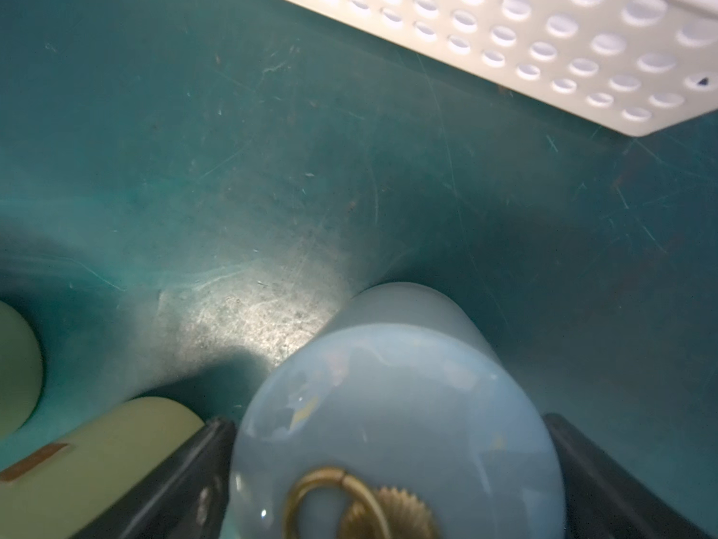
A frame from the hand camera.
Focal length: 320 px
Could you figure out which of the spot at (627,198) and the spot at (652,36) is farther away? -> The spot at (627,198)
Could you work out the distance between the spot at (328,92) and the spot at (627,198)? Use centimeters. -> 15.0 cm
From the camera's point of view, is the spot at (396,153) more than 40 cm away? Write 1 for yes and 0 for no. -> 0
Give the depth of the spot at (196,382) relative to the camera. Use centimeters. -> 17.9 cm
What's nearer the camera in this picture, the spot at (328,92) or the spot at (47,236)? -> The spot at (328,92)
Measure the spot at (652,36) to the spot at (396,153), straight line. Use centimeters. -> 9.7 cm
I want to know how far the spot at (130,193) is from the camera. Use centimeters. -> 17.7 cm
